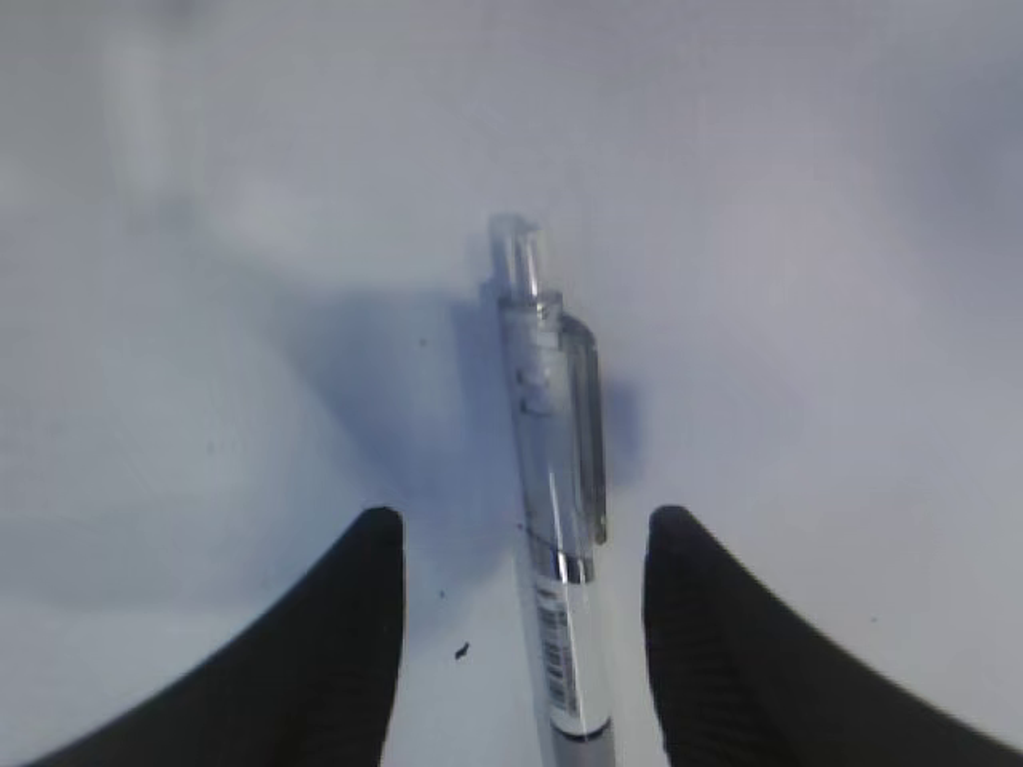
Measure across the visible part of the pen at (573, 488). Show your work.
Actual size ≈ 1.4 cm
Endpoints: (523, 494), (603, 486)
Apparent size = √((603 − 523)² + (494 − 486)²) = 80 px
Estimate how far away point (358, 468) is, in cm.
13.6
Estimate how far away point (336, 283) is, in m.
0.126
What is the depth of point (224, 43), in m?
0.114
